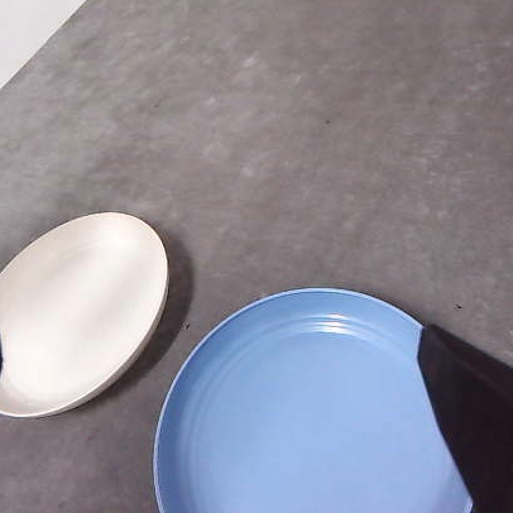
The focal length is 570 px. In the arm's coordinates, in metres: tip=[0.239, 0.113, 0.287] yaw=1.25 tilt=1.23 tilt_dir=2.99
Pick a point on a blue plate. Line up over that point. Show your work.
Blue plate: at (313, 413)
Spot straight below the gripper: below the image
Error right in the image ≈ -0.040 m
Error up in the image ≈ 0.111 m
Image right, in the arm's axes = (cos(yaw), sin(yaw)) = (cos(1.25), sin(1.25)) = (0.315, 0.949)
Image up, in the arm's axes = (-sin(yaw), cos(yaw)) = (-0.949, 0.315)
Move = error right * image right + error up * image up = -0.040 * (0.315, 0.949) + 0.111 * (-0.949, 0.315) = (-0.118, -0.003) m
Target = tip + move = (0.239, 0.113) + (-0.118, -0.003) = (0.121, 0.110) m
Distance to move = sqrt((-0.118)^2 + (-0.003)^2) = 0.118 m
Lined up before moving (within 0.02 m)? 0.118 >= 0.02, so no
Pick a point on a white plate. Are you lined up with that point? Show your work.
White plate: at (76, 311)
Spot straight below the gripper: below the image
Error right in the image ≈ -0.238 m
Error up in the image ≈ 0.241 m
Image right, in the arm's axes = (cos(yaw), sin(yaw)) = (cos(1.25), sin(1.25)) = (0.315, 0.949)
Image up, in the arm's axes = (-sin(yaw), cos(yaw)) = (-0.949, 0.315)
Move = error right * image right + error up * image up = -0.238 * (0.315, 0.949) + 0.241 * (-0.949, 0.315) = (-0.304, -0.150) m
Target = tip + move = (0.239, 0.113) + (-0.304, -0.150) = (-0.065, -0.037) m
Distance to move = sqrt((-0.304)^2 + (-0.150)^2) = 0.339 m
Lined up (within 0.02 m)? 0.339 >= 0.02, so no
